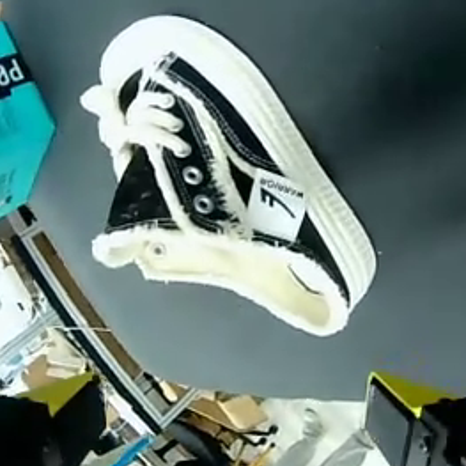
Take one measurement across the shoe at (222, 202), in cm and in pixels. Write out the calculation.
Actual size ≈ 14.3 cm
Endpoints: (196, 282), (264, 78)
Size in the image = √((264 − 196)² + (282 − 78)²) = 215 px
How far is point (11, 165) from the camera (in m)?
0.472
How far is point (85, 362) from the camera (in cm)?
134.5
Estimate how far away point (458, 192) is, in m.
0.179
